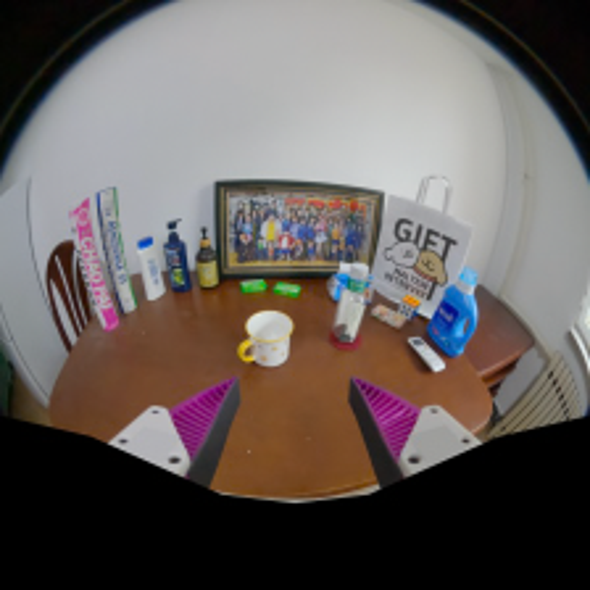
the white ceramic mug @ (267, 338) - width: 0.08 m
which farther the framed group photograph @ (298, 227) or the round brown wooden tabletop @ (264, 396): The framed group photograph
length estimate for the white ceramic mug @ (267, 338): 0.12 m
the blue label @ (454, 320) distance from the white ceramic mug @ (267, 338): 0.49 m
